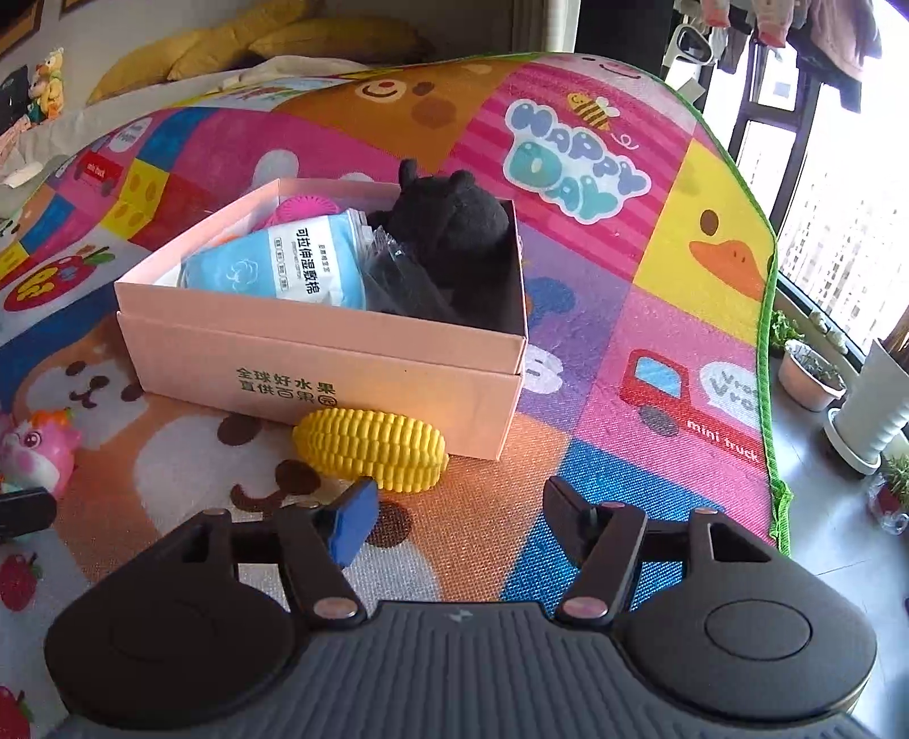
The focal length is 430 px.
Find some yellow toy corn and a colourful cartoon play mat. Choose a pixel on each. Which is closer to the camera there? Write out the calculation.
Yellow toy corn: at (372, 449), depth ≈ 16.0 cm
Colourful cartoon play mat: at (625, 256), depth ≈ 34.4 cm
Compare the depths: 16.0 < 34.4
Closer to the camera: yellow toy corn
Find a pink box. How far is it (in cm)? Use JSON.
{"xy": [319, 370], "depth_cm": 16.6}
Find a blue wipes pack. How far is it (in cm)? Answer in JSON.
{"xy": [284, 268], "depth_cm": 20.1}
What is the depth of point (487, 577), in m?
0.149
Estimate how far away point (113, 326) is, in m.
0.226
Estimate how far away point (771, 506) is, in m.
0.196
